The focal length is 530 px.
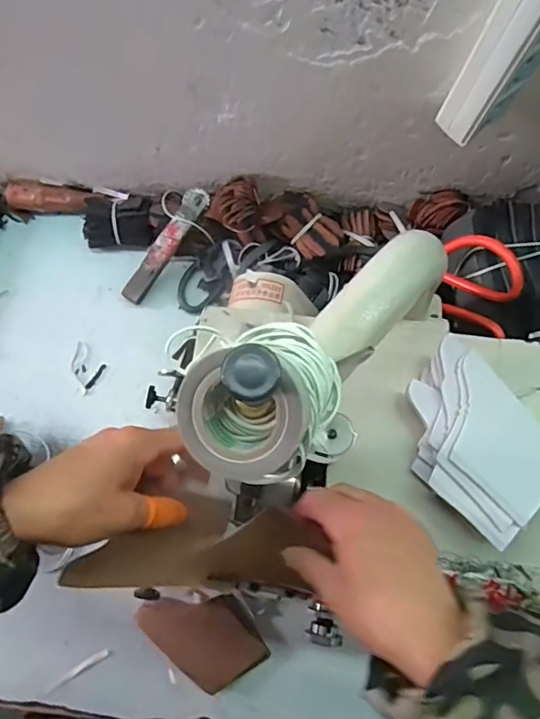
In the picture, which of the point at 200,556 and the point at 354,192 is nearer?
the point at 200,556

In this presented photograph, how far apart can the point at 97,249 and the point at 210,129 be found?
0.698 feet

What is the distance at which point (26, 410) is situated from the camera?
1.898ft

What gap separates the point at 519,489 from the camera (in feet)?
1.24

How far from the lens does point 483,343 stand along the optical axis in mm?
448

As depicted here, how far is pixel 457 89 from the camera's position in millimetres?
393

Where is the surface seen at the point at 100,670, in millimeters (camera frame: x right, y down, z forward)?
(-160, 292, 503)

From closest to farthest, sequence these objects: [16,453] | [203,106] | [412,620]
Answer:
[412,620] < [16,453] < [203,106]

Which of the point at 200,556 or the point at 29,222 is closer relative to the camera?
the point at 200,556

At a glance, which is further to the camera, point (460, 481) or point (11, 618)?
point (11, 618)

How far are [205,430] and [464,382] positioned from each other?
0.25m

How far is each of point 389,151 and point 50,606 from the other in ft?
1.80

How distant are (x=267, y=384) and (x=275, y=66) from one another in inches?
13.75

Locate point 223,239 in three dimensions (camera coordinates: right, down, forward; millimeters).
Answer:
(-54, -139, 613)

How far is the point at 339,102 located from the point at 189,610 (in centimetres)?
48.8

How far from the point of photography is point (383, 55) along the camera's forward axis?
418mm

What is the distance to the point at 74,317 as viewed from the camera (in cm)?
61.1

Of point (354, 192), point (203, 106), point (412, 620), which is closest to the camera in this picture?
point (412, 620)

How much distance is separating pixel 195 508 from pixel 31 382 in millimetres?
292

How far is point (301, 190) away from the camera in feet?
1.96

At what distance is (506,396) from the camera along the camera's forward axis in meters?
0.40

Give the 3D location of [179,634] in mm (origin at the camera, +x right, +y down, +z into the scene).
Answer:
(-84, 256, 499)

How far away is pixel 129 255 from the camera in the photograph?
2.130 ft
